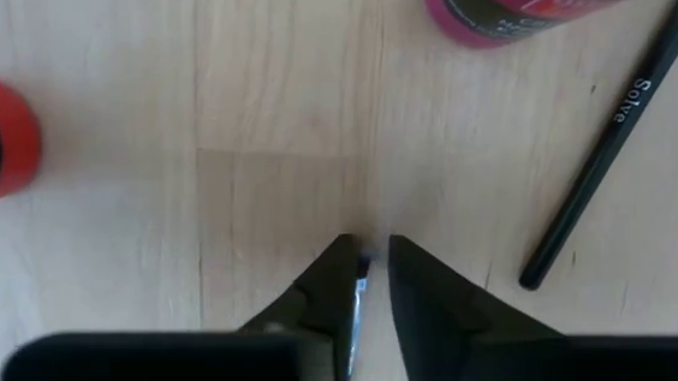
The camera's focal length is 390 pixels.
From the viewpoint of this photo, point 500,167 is 103 mm away.
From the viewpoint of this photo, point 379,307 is 112 mm away.
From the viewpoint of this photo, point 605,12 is 94 mm away.
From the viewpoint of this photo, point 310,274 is 79 mm away.
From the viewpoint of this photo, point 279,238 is 108 mm away.
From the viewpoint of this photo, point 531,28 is 75 mm away.
